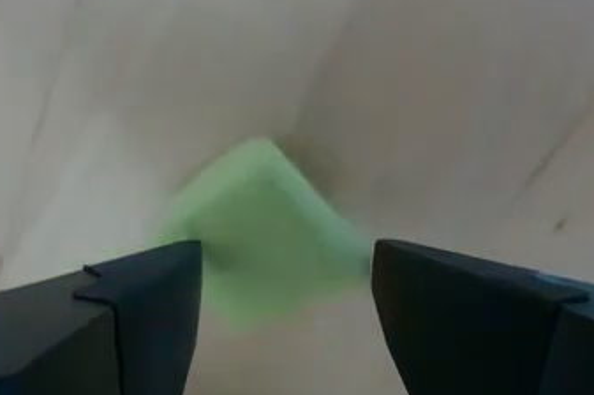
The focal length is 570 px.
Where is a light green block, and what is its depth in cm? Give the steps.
Position in the image: (261, 233)
Edge pixels: (194, 177), (312, 298)
Span in pixels = √((312 − 194)² + (298 − 177)²) = 169 px
Actual span ≈ 3.5 cm
Distance = focal length × actual span / span in pixels = 570 × 3.5 / 169 = 11.8 cm
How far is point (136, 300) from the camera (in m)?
0.068
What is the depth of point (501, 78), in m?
0.105
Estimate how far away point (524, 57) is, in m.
0.103
